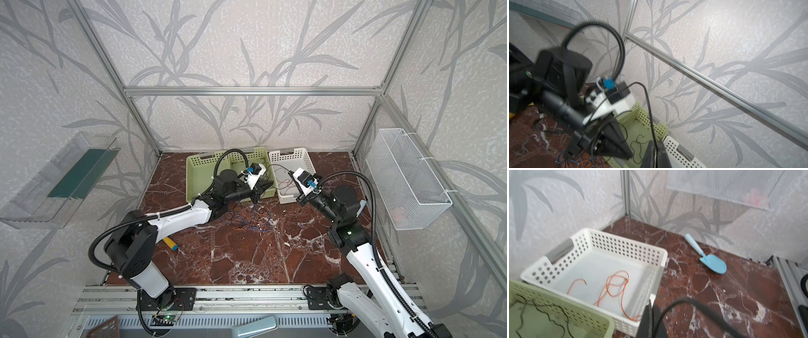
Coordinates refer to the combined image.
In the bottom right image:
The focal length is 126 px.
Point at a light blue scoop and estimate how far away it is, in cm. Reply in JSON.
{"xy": [713, 263], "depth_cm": 45.8}
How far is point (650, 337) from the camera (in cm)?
6.7
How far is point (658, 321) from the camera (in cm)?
7.6
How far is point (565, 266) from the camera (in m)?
0.379
